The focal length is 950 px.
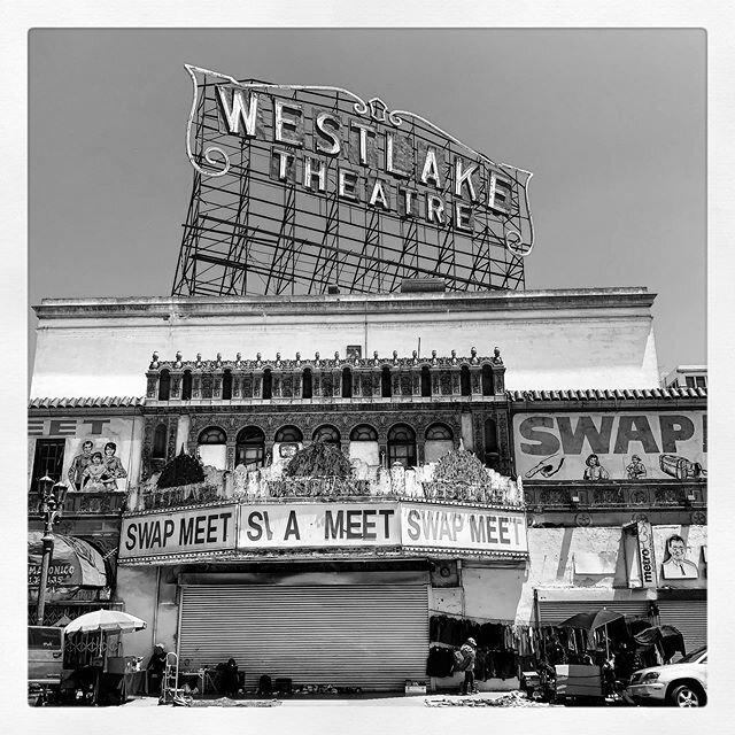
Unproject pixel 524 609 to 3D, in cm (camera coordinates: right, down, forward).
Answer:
(452, 697, 2745)

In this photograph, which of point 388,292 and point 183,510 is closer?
point 183,510

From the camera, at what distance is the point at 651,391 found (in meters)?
30.0

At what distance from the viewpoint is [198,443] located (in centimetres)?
2952

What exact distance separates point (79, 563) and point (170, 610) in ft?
9.66

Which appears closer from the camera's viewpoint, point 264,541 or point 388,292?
point 264,541

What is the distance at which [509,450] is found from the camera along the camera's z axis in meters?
29.1

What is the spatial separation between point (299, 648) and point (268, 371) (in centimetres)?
850

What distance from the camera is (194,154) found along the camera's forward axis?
34.7m

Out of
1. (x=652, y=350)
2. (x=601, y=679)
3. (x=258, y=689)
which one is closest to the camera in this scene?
(x=601, y=679)

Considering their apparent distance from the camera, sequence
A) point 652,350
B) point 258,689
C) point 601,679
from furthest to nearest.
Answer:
point 652,350 > point 258,689 > point 601,679

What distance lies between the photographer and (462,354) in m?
31.4

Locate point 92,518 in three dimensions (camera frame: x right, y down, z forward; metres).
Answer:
(-8.30, 4.56, 28.72)

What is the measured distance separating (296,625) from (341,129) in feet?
59.3

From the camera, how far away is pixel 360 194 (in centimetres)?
3559

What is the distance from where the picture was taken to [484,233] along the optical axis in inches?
1465

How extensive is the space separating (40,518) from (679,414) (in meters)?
19.9

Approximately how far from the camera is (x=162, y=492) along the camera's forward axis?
28.0 metres

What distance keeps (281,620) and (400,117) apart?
18.9m

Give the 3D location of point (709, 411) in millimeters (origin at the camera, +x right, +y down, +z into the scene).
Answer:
(8410, 1088, 23422)

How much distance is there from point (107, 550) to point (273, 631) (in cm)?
567

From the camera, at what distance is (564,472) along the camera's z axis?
2908cm
